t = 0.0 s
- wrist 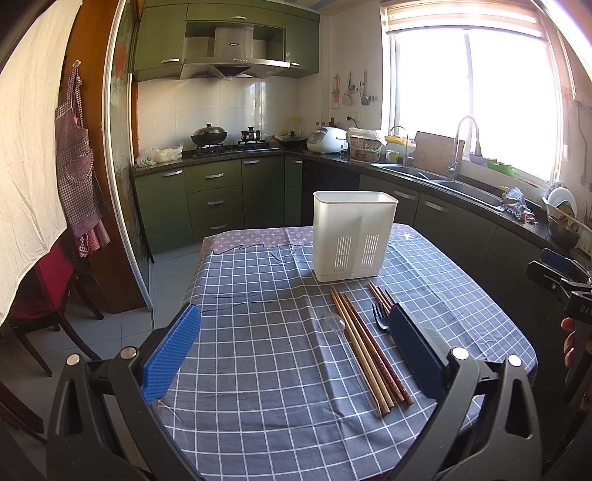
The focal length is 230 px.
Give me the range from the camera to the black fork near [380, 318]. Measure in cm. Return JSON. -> {"estimate_cm": 32.8}
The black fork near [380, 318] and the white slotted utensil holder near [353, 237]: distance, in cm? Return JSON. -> {"estimate_cm": 14.3}
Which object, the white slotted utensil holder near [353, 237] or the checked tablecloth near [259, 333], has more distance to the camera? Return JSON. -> {"estimate": "white slotted utensil holder"}
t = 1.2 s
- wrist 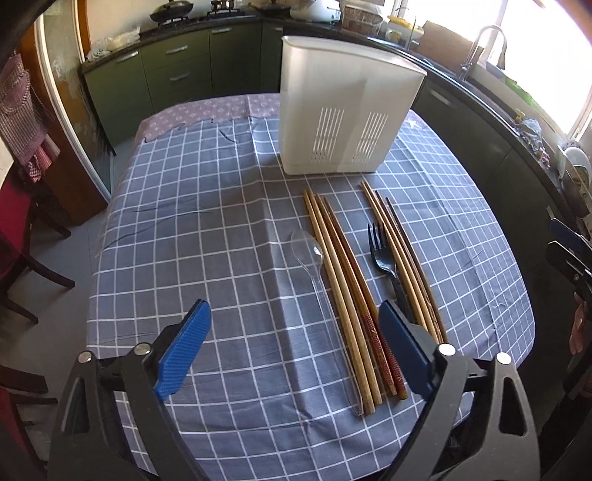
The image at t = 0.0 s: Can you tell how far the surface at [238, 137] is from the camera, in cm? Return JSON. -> {"estimate_cm": 210.7}
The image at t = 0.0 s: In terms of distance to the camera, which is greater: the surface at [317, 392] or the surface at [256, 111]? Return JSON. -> {"estimate": "surface at [256, 111]"}
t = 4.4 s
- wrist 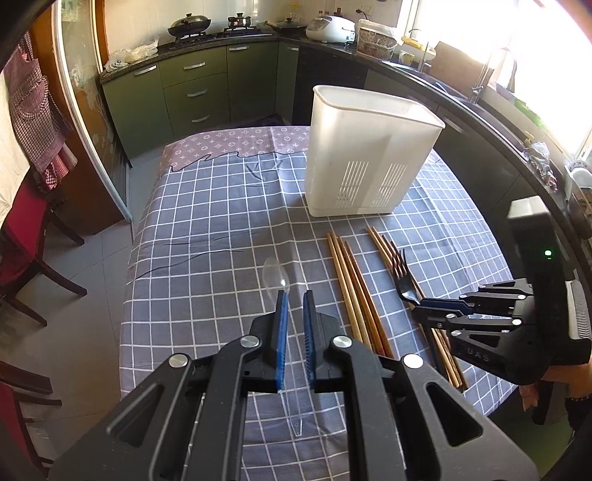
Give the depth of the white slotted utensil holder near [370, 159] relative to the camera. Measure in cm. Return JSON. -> {"estimate_cm": 21.9}
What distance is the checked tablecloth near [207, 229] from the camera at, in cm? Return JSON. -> {"estimate_cm": 27.5}
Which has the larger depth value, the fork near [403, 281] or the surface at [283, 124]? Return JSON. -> {"estimate": "surface at [283, 124]"}
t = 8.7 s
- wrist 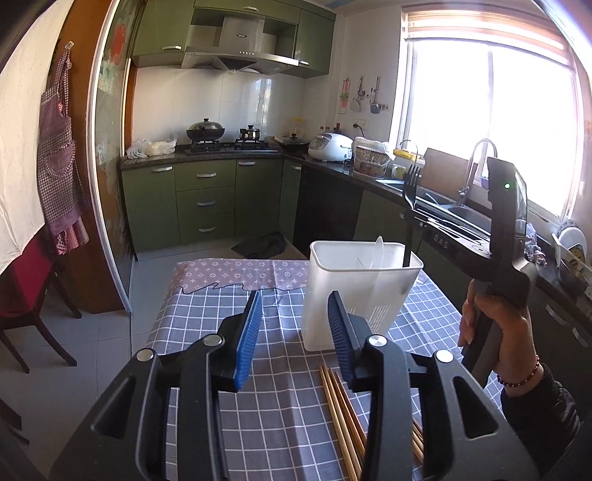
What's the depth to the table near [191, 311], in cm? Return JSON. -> {"estimate_cm": 35.1}
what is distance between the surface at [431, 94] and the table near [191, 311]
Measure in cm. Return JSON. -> {"estimate_cm": 187.9}
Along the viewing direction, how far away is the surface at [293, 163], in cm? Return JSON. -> {"estimate_cm": 166.1}
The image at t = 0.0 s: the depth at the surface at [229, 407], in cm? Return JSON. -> {"estimate_cm": 20.2}
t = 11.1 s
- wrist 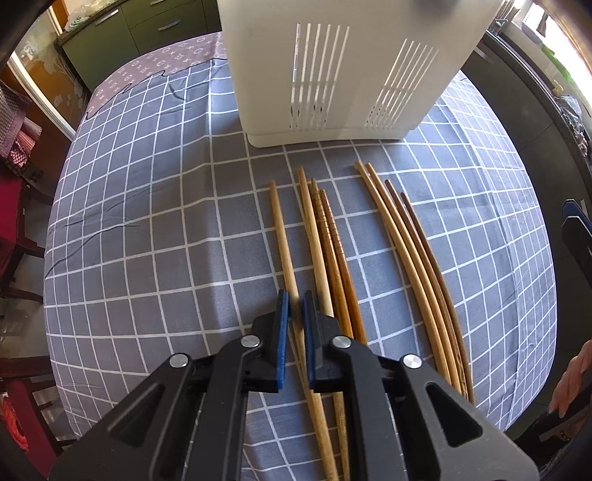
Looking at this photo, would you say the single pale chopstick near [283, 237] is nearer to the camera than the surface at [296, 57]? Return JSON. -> {"estimate": false}
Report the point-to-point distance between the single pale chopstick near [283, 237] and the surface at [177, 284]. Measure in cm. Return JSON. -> {"estimate_cm": 7.3}
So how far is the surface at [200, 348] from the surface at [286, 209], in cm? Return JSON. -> {"estimate_cm": 10.2}
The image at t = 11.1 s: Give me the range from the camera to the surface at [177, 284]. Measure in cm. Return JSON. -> {"estimate_cm": 12.7}
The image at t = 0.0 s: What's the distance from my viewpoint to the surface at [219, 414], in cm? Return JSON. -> {"estimate_cm": 19.2}
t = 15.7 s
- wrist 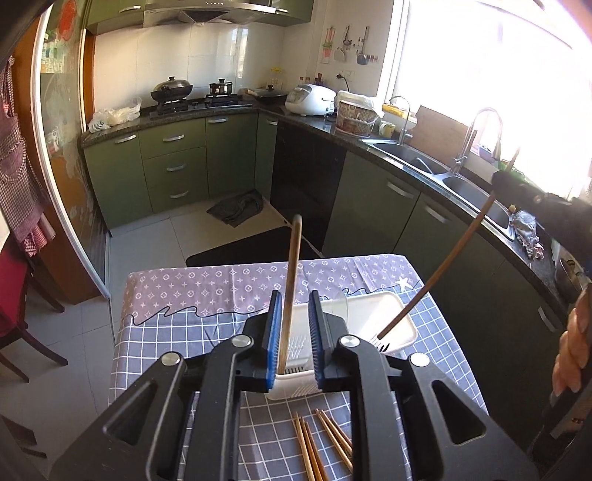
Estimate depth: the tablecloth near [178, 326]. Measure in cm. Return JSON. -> {"estimate_cm": 31.1}
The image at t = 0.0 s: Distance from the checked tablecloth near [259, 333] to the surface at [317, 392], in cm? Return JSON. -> {"estimate_cm": 12.3}
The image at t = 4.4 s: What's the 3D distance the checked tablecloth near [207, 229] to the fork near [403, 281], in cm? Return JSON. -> {"estimate_cm": 25.2}
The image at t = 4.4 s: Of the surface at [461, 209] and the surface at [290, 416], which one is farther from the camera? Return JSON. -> {"estimate": "surface at [461, 209]"}
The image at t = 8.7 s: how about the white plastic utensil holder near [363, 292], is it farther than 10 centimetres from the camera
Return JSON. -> {"estimate": true}
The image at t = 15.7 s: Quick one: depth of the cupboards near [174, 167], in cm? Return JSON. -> {"estimate_cm": 136.9}
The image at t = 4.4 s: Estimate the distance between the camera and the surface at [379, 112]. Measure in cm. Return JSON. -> {"estimate_cm": 16.9}
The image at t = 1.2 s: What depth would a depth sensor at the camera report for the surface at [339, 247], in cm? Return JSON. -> {"estimate_cm": 22.1}
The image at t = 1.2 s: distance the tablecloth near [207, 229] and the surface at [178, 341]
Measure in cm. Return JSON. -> {"estimate_cm": 16.3}
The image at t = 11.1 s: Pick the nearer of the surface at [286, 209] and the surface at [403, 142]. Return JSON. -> {"estimate": "surface at [286, 209]"}
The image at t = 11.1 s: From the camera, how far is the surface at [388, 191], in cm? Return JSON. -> {"estimate_cm": 15.0}
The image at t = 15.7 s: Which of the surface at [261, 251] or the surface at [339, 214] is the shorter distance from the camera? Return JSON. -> {"estimate": "surface at [339, 214]"}
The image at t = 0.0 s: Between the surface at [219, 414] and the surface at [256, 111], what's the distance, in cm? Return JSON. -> {"estimate_cm": 247.7}
